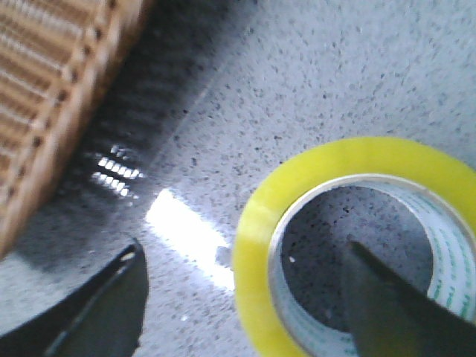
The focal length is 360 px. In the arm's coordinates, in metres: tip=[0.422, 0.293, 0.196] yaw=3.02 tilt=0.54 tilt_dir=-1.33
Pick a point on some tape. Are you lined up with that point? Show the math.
Tape: pixel (433, 184)
Where the gripper would land: (258, 259)
Gap right in the picture ≈ 0.069 m
Gap up in the picture ≈ 0.029 m
Picture right, in the arm's axes = (cos(yaw), sin(yaw)) = (cos(3.02), sin(3.02)) = (-0.993, 0.121)
Picture up, in the arm's axes = (-sin(yaw), cos(yaw)) = (-0.121, -0.993)
Move = gap right * picture right + gap up * picture up = 0.069 * (-0.993, 0.121) + 0.029 * (-0.121, -0.993) = (-0.072, -0.020) m
Target = tip + move = (0.422, 0.293) + (-0.072, -0.020) = (0.350, 0.273) m
Length of the move = sqrt((-0.072)^2 + (-0.020)^2) = 0.075 m
Lined up (within 0.02 m)? 0.075 >= 0.02, so no
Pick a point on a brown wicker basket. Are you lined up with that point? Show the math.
Brown wicker basket: pixel (63, 47)
Where the gripper would land: (258, 259)
Gap right in the picture ≈ -0.109 m
Gap up in the picture ≈ 0.115 m
Picture right, in the arm's axes = (cos(yaw), sin(yaw)) = (cos(3.02), sin(3.02)) = (-0.993, 0.121)
Picture up, in the arm's axes = (-sin(yaw), cos(yaw)) = (-0.121, -0.993)
Move = gap right * picture right + gap up * picture up = -0.109 * (-0.993, 0.121) + 0.115 * (-0.121, -0.993) = (0.094, -0.127) m
Target = tip + move = (0.422, 0.293) + (0.094, -0.127) = (0.516, 0.166) m
Length of the move = sqrt(0.094^2 + (-0.127)^2) = 0.158 m
Lined up (within 0.02 m)? 0.158 >= 0.02, so no
